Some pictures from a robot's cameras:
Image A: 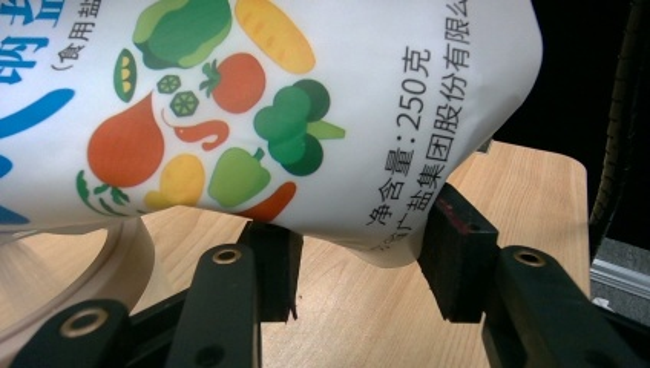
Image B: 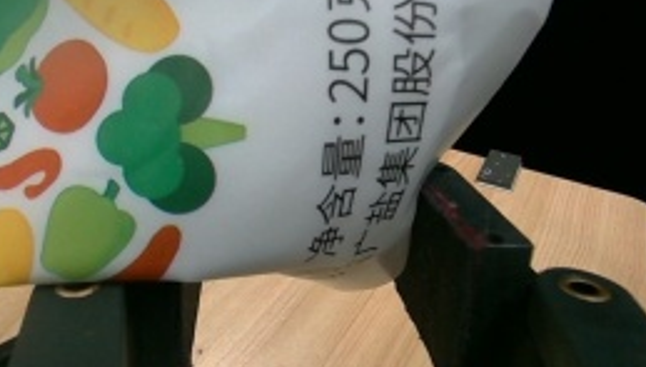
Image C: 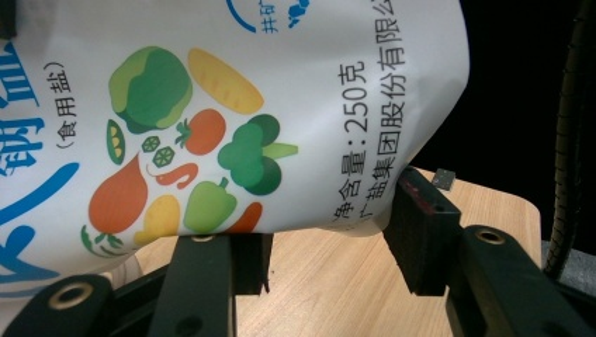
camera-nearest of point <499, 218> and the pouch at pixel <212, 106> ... the pouch at pixel <212, 106>
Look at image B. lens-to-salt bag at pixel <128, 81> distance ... 6.2cm
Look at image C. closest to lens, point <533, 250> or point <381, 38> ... point <381, 38>
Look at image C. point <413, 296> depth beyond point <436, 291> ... 13.5cm
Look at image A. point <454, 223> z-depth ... 7.4cm
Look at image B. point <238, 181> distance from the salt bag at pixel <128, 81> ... 1.8cm
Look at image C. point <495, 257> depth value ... 6.4cm
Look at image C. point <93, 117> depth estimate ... 6.7cm
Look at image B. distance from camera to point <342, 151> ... 7.0cm
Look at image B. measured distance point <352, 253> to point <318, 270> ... 0.7cm
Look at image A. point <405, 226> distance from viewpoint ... 7.5cm
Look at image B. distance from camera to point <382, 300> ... 25.5cm
